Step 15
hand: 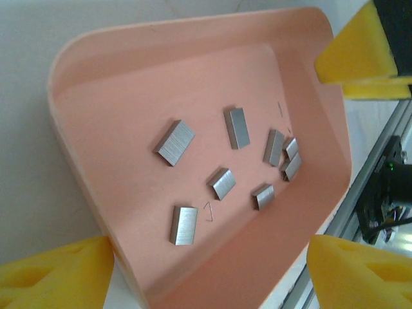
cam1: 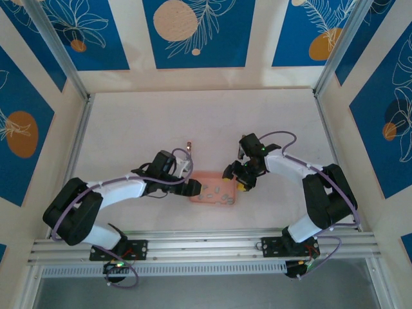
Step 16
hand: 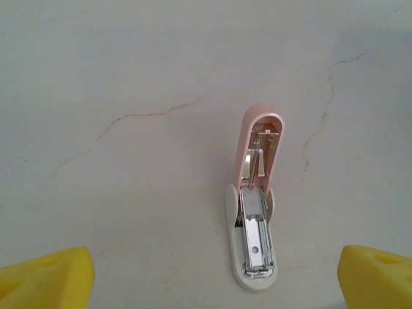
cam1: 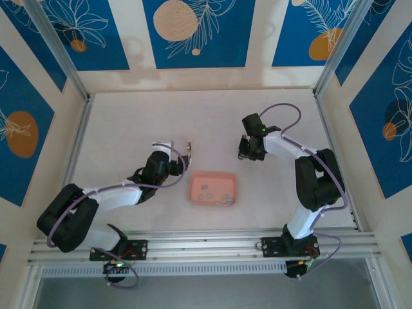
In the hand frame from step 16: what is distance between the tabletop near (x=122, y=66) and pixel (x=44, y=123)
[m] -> 0.09 meters
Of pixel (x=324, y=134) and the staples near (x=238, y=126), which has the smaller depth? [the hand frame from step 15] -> The staples near (x=238, y=126)
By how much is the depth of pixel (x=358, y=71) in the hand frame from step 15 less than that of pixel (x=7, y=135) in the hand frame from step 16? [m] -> 0.09 meters
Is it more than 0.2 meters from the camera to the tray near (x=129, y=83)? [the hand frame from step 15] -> Nope
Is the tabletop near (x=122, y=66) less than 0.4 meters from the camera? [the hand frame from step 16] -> Yep
